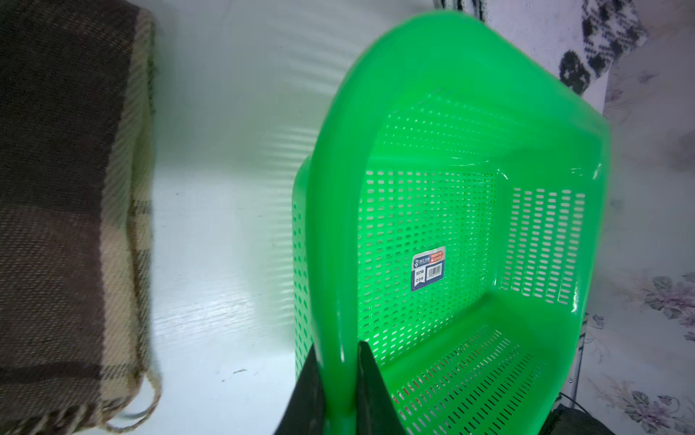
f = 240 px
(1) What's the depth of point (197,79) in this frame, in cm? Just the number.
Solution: 16.8
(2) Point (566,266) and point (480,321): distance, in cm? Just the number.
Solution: 11.1
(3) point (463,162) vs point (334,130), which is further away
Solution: point (463,162)
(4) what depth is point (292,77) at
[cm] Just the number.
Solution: 19.5
